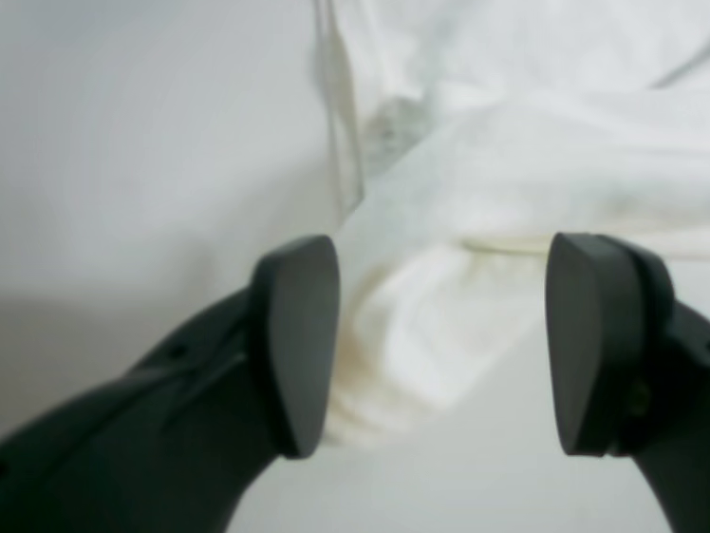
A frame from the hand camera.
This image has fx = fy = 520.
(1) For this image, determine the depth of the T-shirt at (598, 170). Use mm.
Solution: About 197 millimetres
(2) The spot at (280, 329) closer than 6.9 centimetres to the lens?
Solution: No
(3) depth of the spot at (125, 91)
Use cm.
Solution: About 26.4 centimetres
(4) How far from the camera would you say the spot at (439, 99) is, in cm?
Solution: About 23.0 centimetres
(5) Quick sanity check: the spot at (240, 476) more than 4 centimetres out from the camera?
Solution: Yes
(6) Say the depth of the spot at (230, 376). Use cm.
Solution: About 8.4 centimetres
